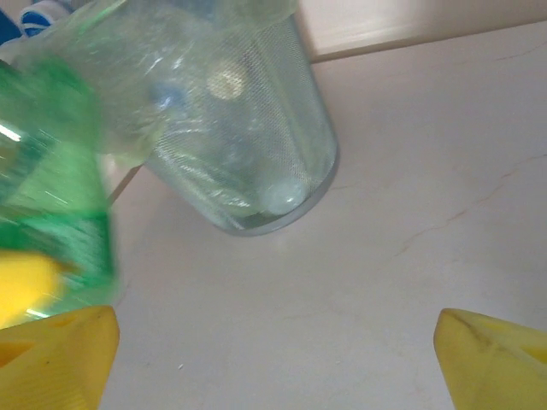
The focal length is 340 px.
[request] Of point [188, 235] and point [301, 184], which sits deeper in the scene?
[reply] Point [188, 235]
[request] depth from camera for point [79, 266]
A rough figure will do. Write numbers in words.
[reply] Fourteen centimetres
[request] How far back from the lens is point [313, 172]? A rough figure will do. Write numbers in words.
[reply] Thirty-eight centimetres
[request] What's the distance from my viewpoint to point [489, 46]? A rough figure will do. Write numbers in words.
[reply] Forty-four centimetres
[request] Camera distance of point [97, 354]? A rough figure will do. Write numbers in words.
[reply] Nine centimetres
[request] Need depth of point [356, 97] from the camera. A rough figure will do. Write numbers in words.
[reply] Fifty centimetres
